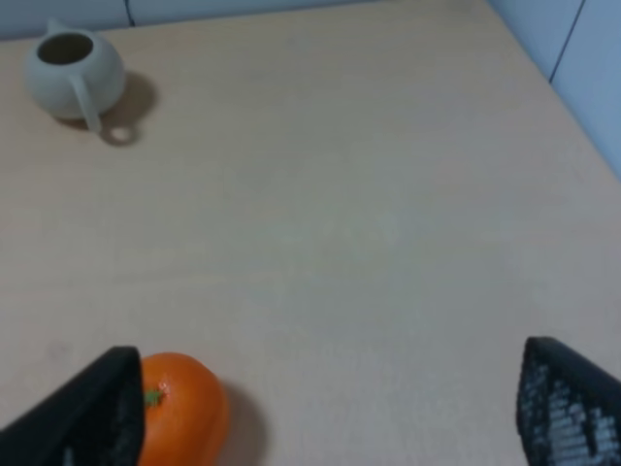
Question: Give the depth of the spot at (1, 238) relative to the camera.
a: 79 centimetres
b: 47 centimetres
Answer: b

Question: Give the depth of the spot at (333, 179) relative to the camera.
a: 15 centimetres
b: 34 centimetres
c: 22 centimetres
d: 51 centimetres
Answer: d

Question: Give the depth of the orange fruit @ (179, 409) relative to the camera.
a: 33 centimetres
b: 16 centimetres
c: 8 centimetres
Answer: a

Question: Give the depth of the spot at (289, 87) relative to the camera.
a: 36 centimetres
b: 58 centimetres
Answer: b

Question: Give the depth of the spot at (165, 230) relative to the camera.
a: 23 centimetres
b: 33 centimetres
c: 16 centimetres
d: 48 centimetres
Answer: d

Question: Give the depth of the spot at (395, 86) relative to the camera.
a: 95 centimetres
b: 247 centimetres
c: 59 centimetres
d: 153 centimetres
Answer: c

Question: Depth to the spot at (110, 78), please.
a: 52 centimetres
b: 94 centimetres
c: 171 centimetres
d: 29 centimetres
Answer: a

Question: From where this photo was taken, how far away is the spot at (45, 50)?
a: 15 centimetres
b: 28 centimetres
c: 53 centimetres
Answer: c

